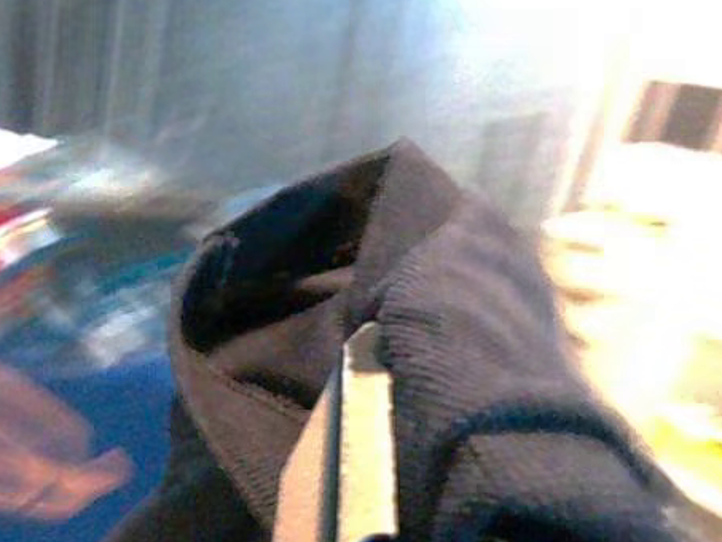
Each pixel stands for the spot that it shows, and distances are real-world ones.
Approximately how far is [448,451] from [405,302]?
0.082 feet

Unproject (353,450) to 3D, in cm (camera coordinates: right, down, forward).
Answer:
(-0.1, 1.9, 6.9)

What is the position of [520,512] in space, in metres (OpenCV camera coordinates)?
(0.016, 0.024, 0.065)

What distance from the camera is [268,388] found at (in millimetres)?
126

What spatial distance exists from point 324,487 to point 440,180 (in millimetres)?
89

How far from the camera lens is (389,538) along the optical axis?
2.54 inches

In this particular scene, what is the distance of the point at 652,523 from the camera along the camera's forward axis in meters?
0.07

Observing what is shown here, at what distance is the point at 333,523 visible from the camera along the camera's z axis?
0.06 m

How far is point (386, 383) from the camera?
76 millimetres

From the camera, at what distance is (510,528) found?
6.6 cm

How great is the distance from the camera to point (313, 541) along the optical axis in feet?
0.21

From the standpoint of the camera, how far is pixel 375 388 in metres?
0.07

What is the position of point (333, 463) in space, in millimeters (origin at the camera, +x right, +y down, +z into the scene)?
(-3, 20, 68)

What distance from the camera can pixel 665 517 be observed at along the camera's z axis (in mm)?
71
